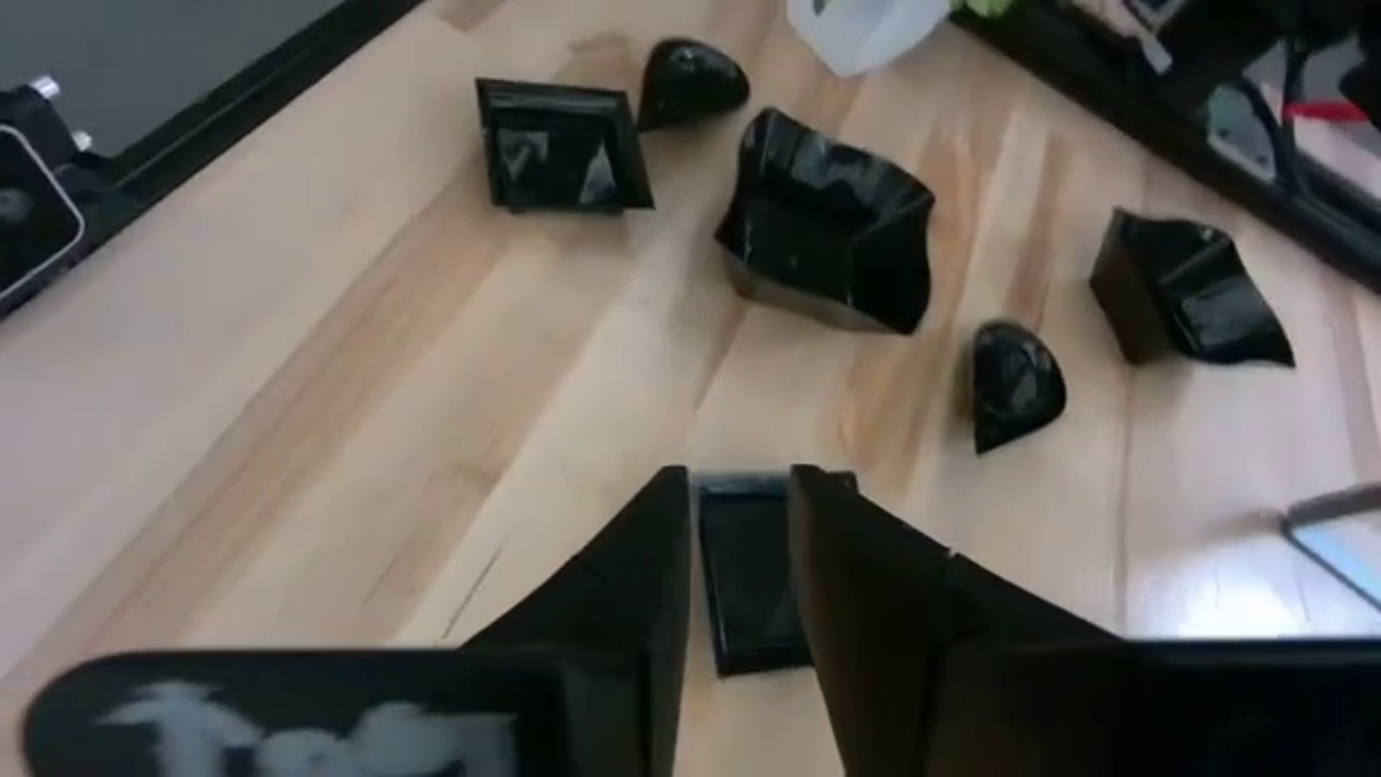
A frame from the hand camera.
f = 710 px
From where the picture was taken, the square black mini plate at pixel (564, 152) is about 10.7 in away.
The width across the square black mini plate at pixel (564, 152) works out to 2.3 in.
